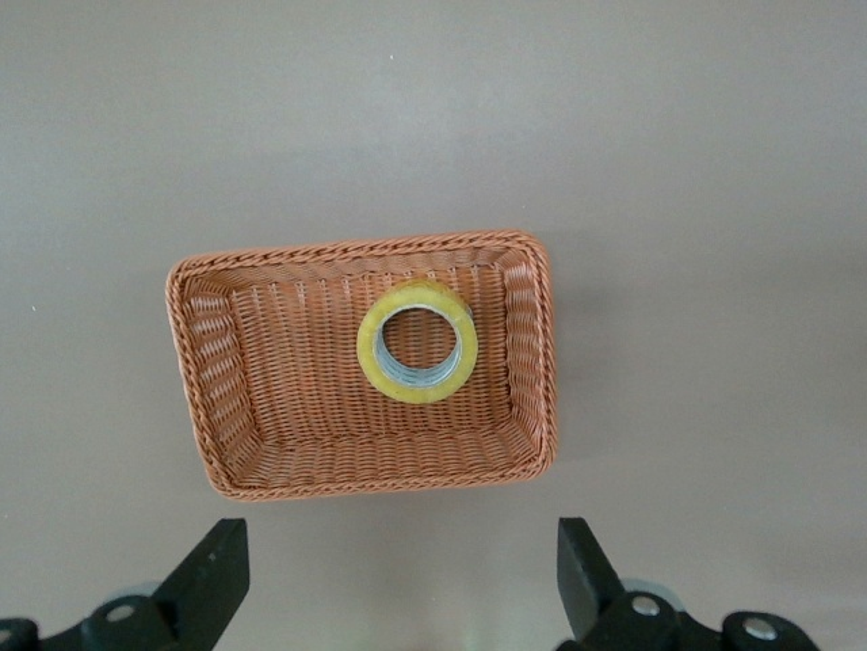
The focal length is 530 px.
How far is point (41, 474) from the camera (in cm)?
56.2
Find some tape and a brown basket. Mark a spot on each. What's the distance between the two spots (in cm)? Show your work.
Tape: pixel (404, 383), depth ≈ 48.4 cm
Brown basket: pixel (290, 419), depth ≈ 54.5 cm
Gap across the image ≈ 13.0 cm
Depth gap = 54.5 − 48.4 = 6.1 cm
Straight-line distance = √(gap across the image² + depth gap²) = √(13.0² + 6.1²) = 14.4 cm
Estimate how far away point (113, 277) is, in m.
0.51
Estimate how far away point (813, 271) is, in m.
0.52
